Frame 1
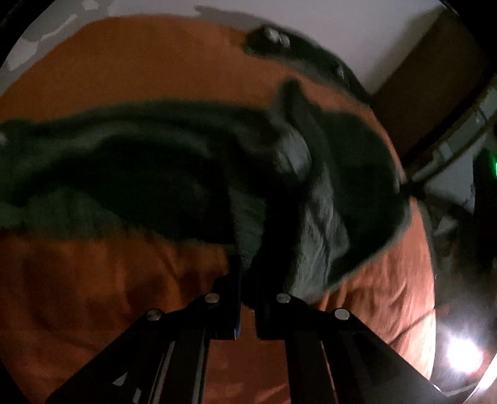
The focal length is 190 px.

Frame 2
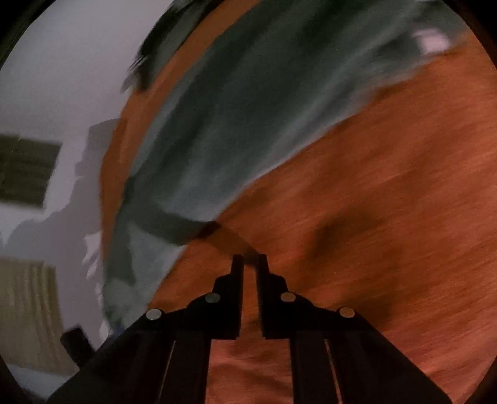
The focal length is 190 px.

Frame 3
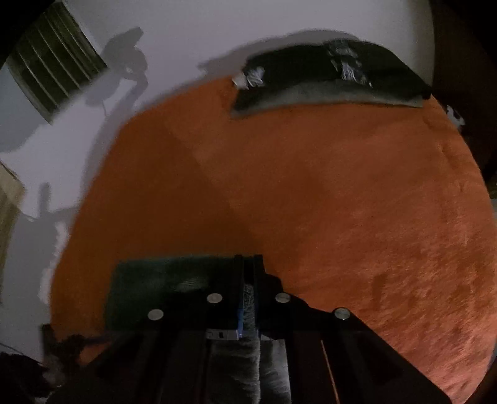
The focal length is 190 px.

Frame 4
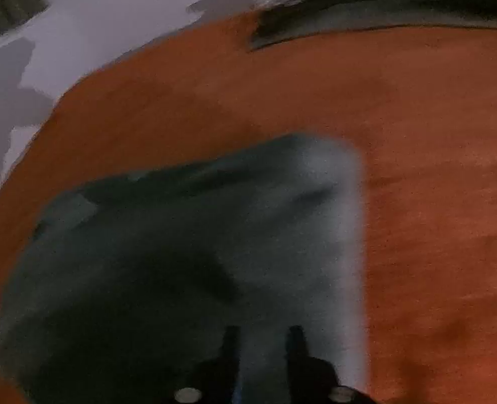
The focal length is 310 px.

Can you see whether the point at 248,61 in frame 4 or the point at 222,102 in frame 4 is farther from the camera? The point at 248,61 in frame 4
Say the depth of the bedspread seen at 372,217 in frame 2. 9.2 cm
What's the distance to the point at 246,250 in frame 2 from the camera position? 15.6 cm
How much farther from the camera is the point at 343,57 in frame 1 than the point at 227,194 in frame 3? 44.3 cm
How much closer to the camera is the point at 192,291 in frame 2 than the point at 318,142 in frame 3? 7.2 cm
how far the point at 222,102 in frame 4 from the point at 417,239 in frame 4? 33.6 cm
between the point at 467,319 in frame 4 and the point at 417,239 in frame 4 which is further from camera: The point at 417,239 in frame 4
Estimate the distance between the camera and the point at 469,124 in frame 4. 25.0 cm
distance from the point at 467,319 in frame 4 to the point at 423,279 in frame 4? 4.3 cm
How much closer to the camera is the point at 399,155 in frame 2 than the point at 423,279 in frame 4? 9.7 cm
